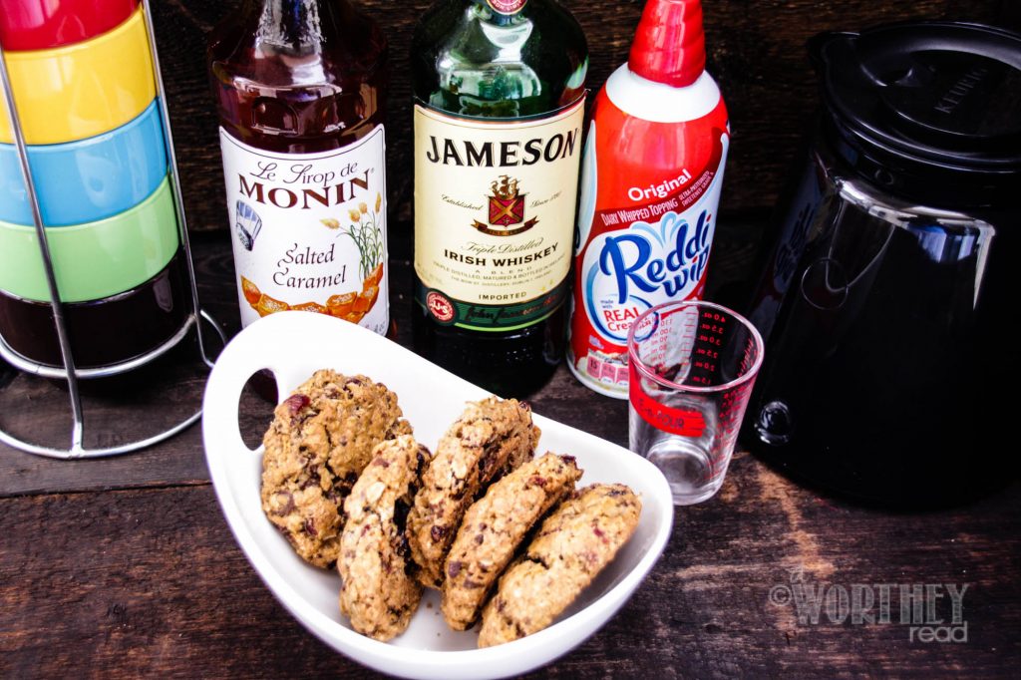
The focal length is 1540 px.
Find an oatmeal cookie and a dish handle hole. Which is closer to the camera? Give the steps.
Oatmeal cookie: at (382, 541), depth ≈ 51.2 cm
Dish handle hole: at (256, 408), depth ≈ 63.9 cm
Compare the depths: 51.2 < 63.9
Answer: oatmeal cookie
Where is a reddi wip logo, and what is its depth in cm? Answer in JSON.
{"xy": [644, 268], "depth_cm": 62.6}
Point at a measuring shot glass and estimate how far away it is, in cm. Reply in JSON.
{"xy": [689, 391], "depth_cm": 57.3}
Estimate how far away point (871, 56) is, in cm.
57.3
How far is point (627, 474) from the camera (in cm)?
55.4
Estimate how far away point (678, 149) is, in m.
0.596
